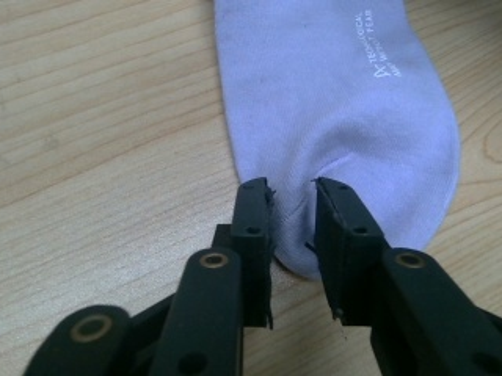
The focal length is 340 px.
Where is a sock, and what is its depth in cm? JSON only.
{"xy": [339, 112], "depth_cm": 10.4}
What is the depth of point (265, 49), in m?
0.122
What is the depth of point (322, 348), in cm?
10.3
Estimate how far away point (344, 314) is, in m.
0.077
